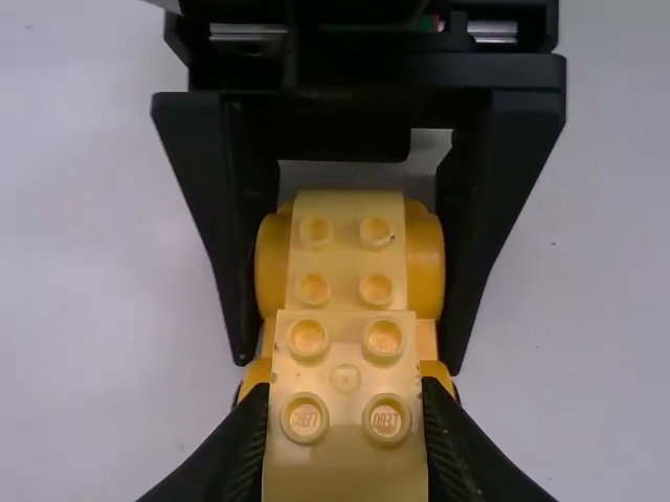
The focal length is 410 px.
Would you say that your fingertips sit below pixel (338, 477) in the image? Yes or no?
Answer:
No
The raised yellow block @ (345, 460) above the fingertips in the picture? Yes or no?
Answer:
No
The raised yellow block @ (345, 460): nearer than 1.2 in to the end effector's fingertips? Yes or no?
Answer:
Yes
